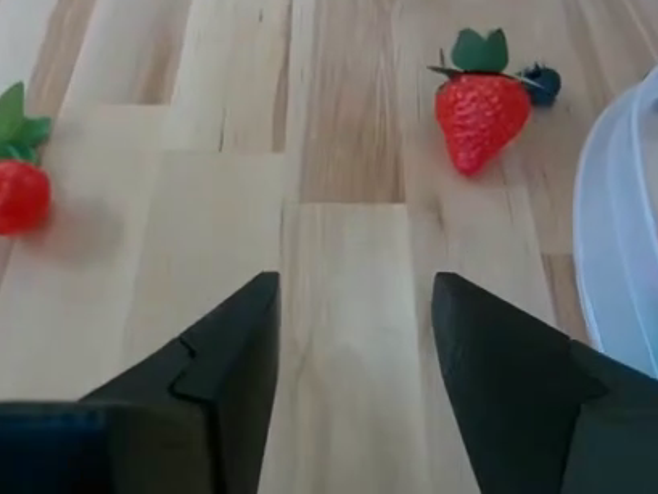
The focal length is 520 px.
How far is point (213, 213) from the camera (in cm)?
18.0
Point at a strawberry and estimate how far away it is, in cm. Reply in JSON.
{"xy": [477, 118], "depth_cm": 17.4}
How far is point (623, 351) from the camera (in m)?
0.118
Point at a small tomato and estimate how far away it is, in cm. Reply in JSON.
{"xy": [5, 192], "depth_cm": 16.4}
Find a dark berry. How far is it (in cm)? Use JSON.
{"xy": [539, 81], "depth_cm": 19.8}
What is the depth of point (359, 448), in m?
0.144
